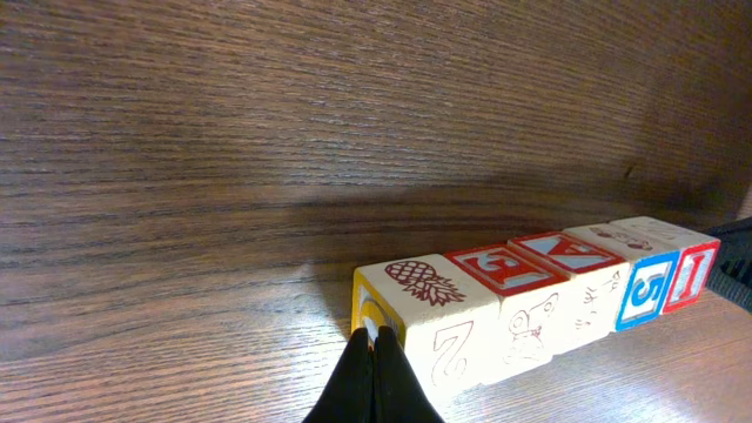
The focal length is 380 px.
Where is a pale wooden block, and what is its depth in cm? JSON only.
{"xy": [416, 295], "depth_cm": 10.2}
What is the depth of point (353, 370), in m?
0.070
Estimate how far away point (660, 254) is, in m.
0.137
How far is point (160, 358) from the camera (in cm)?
9.6
